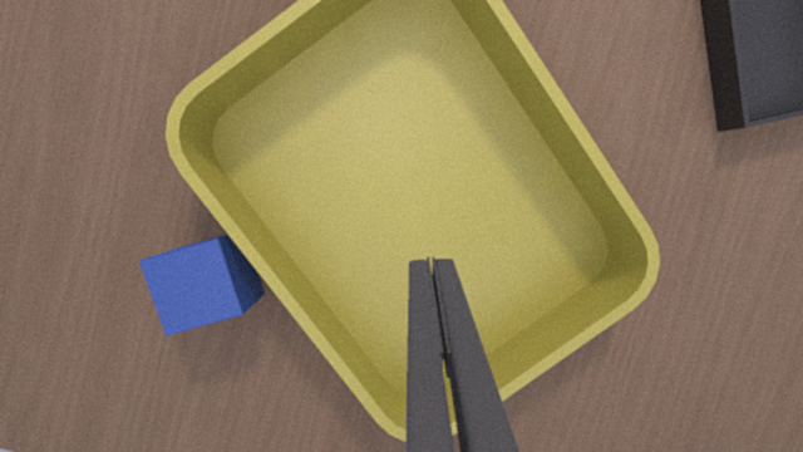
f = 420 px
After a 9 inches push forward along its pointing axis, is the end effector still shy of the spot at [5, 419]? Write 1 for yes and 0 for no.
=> 0
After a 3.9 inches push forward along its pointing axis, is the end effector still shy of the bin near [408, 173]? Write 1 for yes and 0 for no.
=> 1
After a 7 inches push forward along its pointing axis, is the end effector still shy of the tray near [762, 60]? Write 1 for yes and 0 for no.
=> 1
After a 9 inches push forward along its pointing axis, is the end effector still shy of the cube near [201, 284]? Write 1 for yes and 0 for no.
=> 0
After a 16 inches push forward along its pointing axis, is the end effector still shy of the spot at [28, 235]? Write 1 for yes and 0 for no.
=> 0
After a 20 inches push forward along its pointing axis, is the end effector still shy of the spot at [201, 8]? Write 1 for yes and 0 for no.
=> 0
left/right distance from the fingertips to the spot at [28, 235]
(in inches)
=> 11.3 inches to the left to line up with the spot at [28, 235].
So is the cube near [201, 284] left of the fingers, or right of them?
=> Pretty sure it's left.
